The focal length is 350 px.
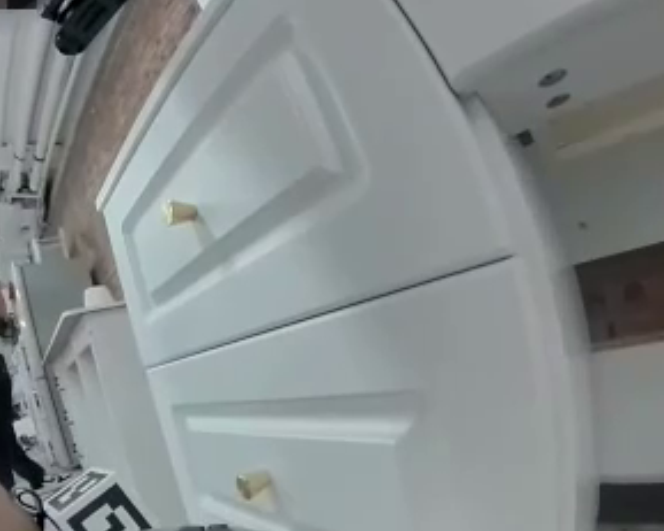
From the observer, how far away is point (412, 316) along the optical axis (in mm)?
176

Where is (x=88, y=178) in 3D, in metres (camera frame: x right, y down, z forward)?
(-1.646, -0.718, 2.133)

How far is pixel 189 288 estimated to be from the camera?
11.18 inches

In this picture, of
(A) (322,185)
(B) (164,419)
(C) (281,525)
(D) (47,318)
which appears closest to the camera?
(A) (322,185)

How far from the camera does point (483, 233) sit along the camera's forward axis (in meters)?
0.156

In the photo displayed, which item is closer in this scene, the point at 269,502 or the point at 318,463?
the point at 318,463

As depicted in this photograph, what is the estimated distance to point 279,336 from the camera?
0.226 meters

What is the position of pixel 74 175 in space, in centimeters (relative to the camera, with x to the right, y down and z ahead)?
(-193.7, -83.1, 233.0)

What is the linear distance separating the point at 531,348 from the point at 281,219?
0.484 feet

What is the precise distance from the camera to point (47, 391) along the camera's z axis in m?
1.612

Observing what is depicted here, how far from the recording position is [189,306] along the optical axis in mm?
288

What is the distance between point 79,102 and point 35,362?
1.926m

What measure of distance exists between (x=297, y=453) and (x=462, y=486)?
0.369ft

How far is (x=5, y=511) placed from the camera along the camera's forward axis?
150mm

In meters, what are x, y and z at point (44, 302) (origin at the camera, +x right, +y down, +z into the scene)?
(-1.852, 0.151, 1.800)

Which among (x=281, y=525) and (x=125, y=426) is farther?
(x=125, y=426)

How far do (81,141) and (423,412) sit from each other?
2.872 m

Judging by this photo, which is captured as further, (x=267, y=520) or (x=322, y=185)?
(x=267, y=520)

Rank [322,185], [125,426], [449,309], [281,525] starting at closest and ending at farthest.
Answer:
[449,309], [322,185], [281,525], [125,426]

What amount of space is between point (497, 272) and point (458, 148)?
54 millimetres

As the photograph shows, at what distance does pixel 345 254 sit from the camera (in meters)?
0.195

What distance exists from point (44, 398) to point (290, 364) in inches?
92.44

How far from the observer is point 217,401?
27.4 cm
